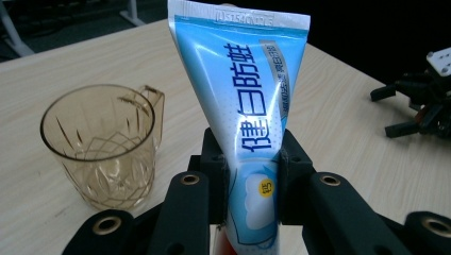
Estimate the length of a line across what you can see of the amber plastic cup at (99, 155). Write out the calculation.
Actual size ≈ 11.2 cm
Edge pixels: (97, 207), (104, 84)
Apparent size = sqrt((104 - 97)^2 + (207 - 84)^2) = 123 px
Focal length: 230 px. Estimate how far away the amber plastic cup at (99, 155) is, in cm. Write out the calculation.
Depth = focal length * actual size / apparent size = 230 * 11.2 / 123 = 20.9 cm
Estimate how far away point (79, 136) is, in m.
0.207
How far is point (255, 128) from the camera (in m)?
0.083
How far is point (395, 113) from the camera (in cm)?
44.3
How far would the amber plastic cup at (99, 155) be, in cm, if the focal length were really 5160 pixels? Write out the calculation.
Depth = focal length * actual size / apparent size = 5160 * 11.2 / 123 = 469.9 cm
